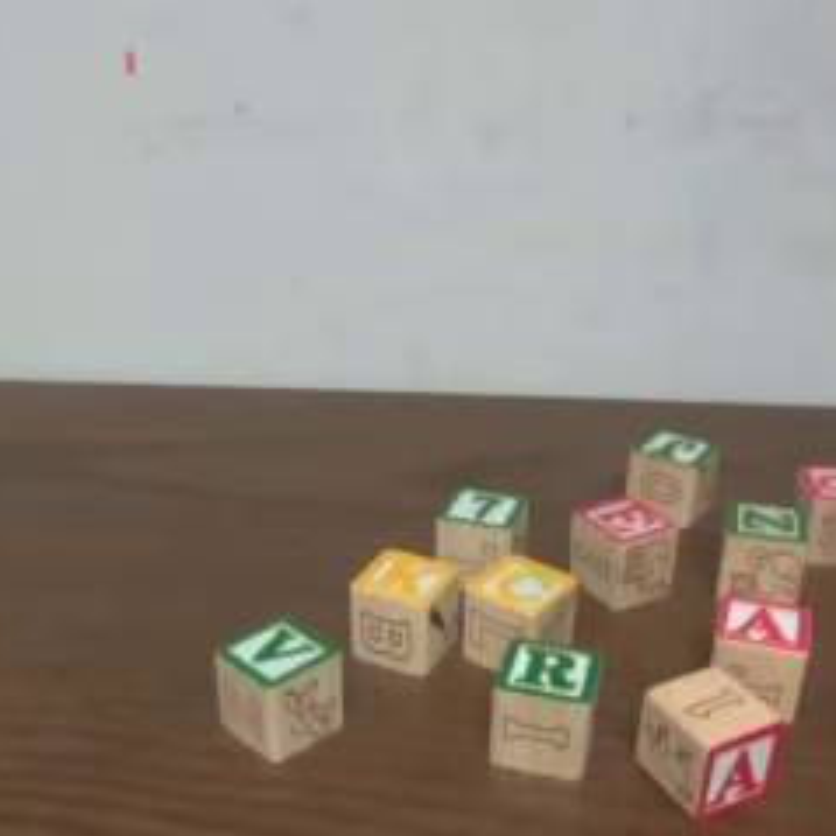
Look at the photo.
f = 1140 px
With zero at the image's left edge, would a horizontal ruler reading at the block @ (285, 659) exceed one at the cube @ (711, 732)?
no

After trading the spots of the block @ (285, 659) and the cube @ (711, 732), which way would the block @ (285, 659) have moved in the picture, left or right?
right

